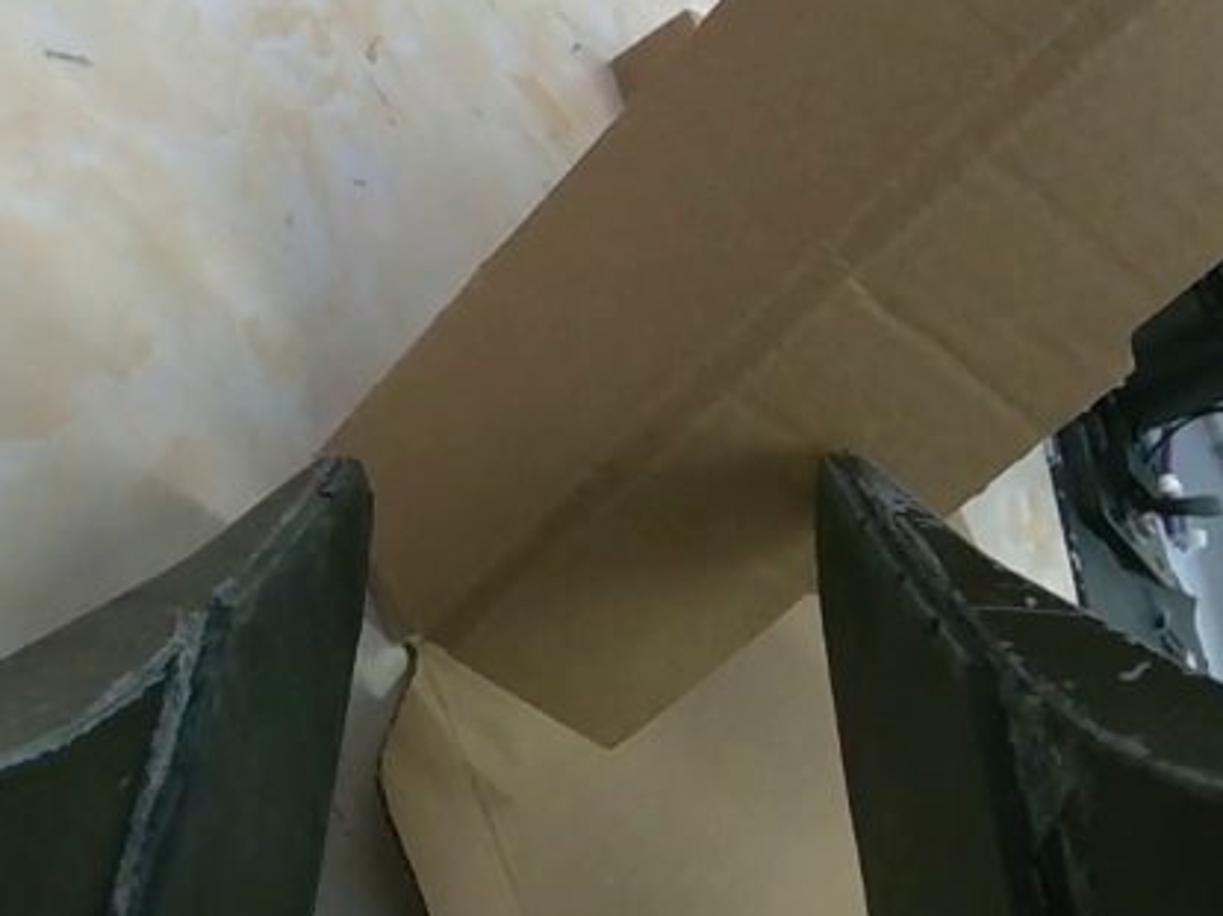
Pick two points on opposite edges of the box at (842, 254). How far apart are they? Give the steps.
Actual span ≈ 6.1 cm
Edge pixels: (659, 87), (1039, 434)
Span in the image = √((1039 − 659)² + (434 − 87)²) = 515 px
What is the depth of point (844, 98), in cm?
13.6
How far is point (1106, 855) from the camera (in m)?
0.06
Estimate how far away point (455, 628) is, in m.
0.16
